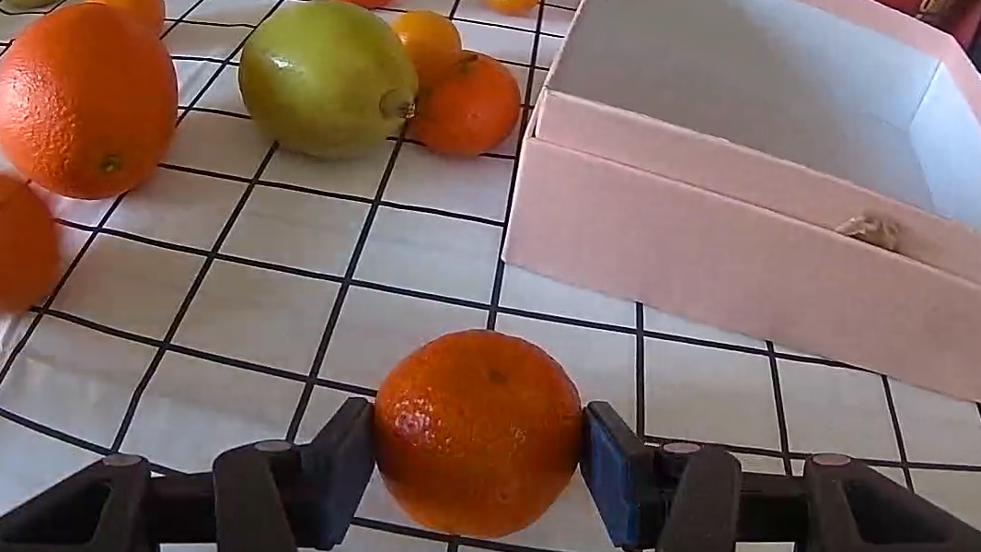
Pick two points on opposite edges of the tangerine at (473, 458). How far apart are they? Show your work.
True size ≈ 4.1 cm
Edge pixels: (468, 535), (484, 330)
Size in the image = sqrt((484 - 468)^2 + (535 - 330)^2) = 206 px
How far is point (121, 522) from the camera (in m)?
0.068
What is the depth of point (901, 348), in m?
0.204
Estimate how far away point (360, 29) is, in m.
0.227
